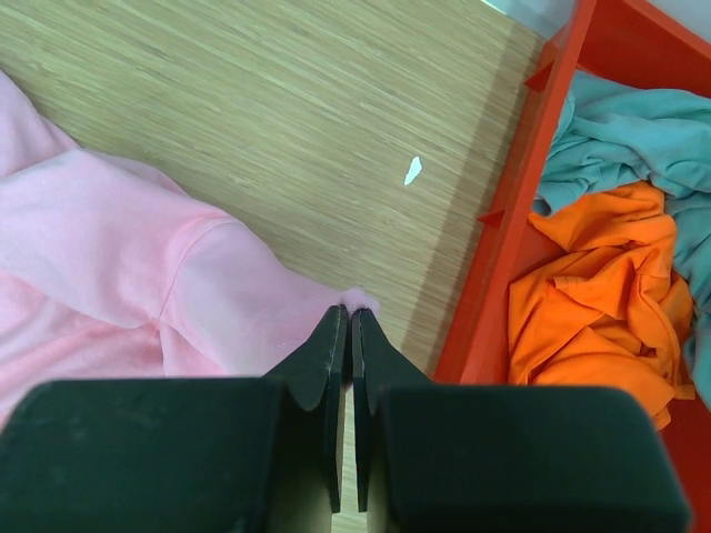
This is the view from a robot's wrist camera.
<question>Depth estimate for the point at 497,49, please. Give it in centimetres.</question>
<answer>42 centimetres</answer>
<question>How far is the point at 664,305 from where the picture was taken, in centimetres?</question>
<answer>40 centimetres</answer>
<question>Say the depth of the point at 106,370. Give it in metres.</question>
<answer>0.29 metres</answer>
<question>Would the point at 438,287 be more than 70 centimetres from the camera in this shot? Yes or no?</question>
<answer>No</answer>
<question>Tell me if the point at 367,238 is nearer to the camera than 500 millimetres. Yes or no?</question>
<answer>Yes</answer>
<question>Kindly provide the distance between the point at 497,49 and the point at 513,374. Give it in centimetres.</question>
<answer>31 centimetres</answer>
